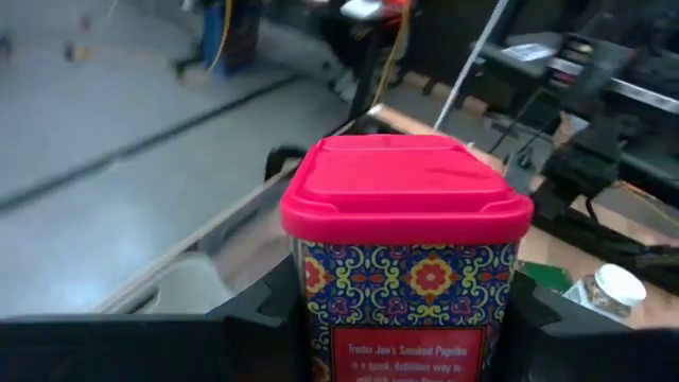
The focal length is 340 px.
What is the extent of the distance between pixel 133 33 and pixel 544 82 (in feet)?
10.653

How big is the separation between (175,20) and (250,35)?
98.0cm

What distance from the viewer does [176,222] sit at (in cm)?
144.0

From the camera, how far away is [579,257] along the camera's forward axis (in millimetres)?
546

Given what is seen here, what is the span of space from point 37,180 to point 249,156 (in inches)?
36.10

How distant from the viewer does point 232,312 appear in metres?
0.060

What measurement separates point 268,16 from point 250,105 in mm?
1641

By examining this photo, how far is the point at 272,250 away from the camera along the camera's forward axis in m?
0.421

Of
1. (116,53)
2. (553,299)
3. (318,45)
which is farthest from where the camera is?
(318,45)

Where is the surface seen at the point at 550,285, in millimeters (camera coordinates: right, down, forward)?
(259, 113, 425)

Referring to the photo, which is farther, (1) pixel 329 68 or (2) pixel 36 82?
(1) pixel 329 68

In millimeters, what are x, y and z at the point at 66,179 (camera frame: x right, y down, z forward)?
(-1211, -66, 1490)

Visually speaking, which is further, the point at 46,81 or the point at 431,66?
the point at 431,66

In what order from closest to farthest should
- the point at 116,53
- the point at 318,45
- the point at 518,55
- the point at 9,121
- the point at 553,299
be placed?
the point at 553,299
the point at 518,55
the point at 9,121
the point at 116,53
the point at 318,45

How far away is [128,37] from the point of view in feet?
8.684

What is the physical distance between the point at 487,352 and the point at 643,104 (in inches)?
14.63

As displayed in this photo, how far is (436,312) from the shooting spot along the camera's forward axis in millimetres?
64

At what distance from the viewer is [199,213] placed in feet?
4.930

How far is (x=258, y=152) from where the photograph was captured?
1.927m

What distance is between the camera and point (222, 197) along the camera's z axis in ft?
5.266

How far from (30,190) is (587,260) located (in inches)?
74.62

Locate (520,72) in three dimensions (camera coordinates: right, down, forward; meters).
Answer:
(0.434, -0.299, 0.833)

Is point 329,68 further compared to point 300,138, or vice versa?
point 329,68
